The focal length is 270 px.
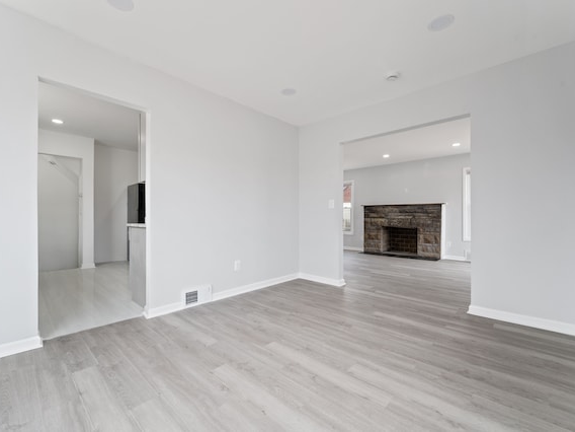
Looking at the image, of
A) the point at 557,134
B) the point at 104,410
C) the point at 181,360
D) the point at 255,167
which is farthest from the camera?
the point at 255,167

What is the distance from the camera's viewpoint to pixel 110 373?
1.67m

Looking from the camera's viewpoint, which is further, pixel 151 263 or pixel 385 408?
pixel 151 263

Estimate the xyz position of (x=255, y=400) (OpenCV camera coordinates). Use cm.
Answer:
(-18, 101, 146)

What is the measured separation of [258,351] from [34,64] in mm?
2796

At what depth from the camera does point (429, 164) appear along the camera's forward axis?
6979mm

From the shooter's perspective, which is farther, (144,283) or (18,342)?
(144,283)

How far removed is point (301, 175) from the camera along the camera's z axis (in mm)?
4454

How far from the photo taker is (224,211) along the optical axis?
11.1 feet

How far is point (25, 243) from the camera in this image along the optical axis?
196 centimetres

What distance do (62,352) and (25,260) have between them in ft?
2.46

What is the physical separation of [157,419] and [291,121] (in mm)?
3923

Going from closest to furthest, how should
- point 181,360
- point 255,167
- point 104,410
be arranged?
point 104,410 < point 181,360 < point 255,167

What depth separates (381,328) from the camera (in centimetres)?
246

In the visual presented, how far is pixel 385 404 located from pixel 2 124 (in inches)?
122

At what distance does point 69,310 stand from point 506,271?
4.48 metres

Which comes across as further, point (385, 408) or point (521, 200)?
point (521, 200)

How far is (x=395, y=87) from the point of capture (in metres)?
3.14

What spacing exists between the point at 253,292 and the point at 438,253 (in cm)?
505

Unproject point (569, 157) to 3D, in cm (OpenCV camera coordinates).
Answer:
(244, -50, 242)

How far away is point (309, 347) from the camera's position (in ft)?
6.81

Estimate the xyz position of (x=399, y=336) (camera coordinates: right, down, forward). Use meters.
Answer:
(0.94, 1.01, 2.30)

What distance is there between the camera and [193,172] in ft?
9.91
